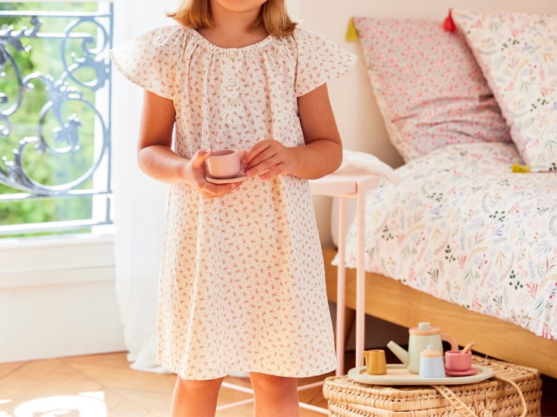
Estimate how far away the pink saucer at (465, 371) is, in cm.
321.7
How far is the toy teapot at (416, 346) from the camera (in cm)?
325.0
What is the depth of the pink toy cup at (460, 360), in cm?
322.0
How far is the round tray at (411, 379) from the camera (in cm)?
319.3
